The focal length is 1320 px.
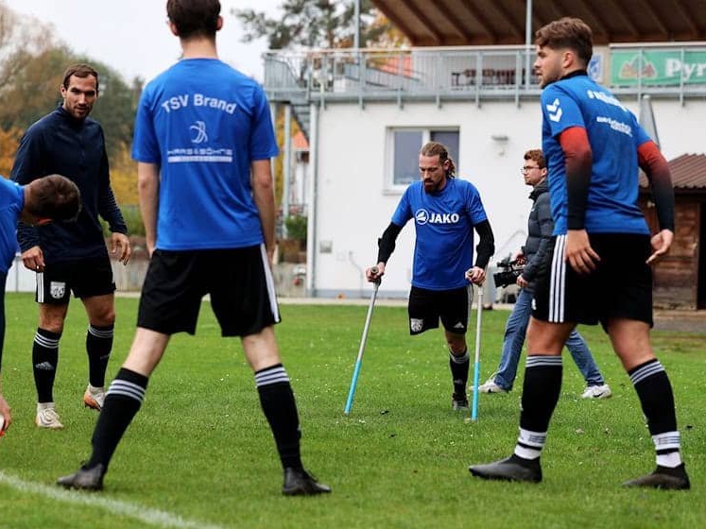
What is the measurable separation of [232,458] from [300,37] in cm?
5862

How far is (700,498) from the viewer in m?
6.38

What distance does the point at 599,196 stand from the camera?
258 inches

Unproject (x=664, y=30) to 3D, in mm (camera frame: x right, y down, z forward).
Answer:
(9641, -7233, 40424)

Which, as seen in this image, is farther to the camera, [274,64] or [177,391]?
[274,64]

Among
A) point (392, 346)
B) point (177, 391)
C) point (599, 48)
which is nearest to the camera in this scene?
point (177, 391)

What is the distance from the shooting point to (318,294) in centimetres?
3636

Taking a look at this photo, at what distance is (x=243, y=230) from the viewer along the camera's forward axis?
621 centimetres

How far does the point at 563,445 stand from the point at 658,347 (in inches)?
458

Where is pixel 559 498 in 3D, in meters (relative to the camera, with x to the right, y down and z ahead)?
(0.99, 1.12, 6.29)

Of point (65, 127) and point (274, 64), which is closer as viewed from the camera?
point (65, 127)

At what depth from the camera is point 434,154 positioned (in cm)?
1010

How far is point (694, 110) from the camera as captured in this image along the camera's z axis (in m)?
32.4

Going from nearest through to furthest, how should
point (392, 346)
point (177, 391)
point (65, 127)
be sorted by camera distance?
point (65, 127) < point (177, 391) < point (392, 346)

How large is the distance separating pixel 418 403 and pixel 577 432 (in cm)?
208

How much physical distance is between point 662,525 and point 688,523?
14 cm

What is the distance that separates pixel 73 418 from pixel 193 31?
3892mm

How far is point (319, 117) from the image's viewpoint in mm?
36010

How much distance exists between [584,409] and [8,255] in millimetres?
5421

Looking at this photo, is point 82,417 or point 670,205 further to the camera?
point 82,417

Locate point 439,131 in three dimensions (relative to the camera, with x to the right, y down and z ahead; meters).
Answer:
(2.34, -3.57, 35.35)

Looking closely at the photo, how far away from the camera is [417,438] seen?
27.6 ft

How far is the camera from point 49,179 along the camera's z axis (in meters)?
6.78
